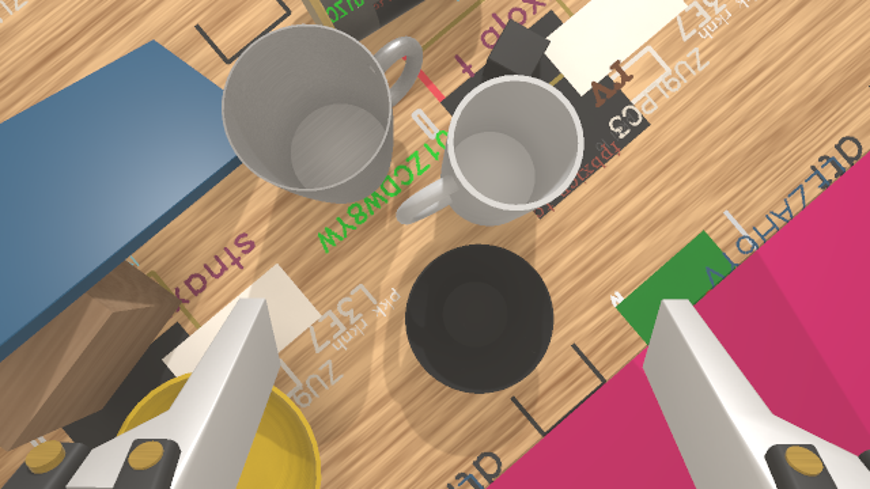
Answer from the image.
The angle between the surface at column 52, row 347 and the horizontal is 0 deg.
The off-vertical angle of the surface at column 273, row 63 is 2 deg.
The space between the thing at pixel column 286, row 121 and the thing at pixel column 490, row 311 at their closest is 6.0 cm.
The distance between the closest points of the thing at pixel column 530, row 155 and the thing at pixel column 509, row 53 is 2.7 cm.
